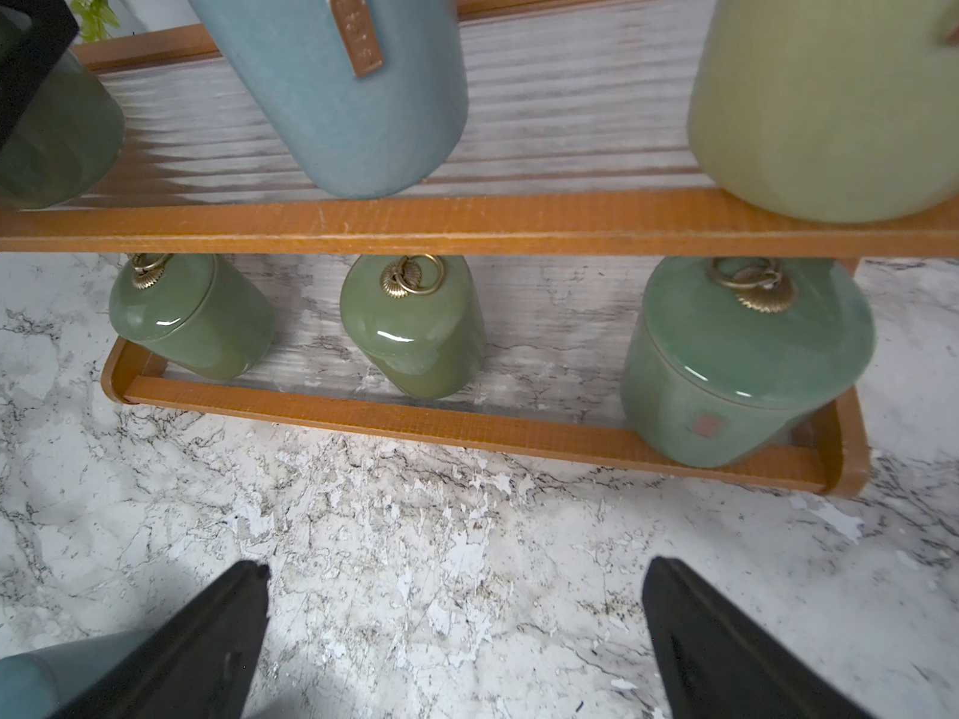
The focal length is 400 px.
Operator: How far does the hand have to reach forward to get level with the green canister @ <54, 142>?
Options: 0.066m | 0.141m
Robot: 0.141m
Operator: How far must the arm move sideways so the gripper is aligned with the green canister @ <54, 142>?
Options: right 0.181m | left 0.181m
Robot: left 0.181m
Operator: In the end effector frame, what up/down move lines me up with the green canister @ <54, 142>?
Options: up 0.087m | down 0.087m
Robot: up 0.087m
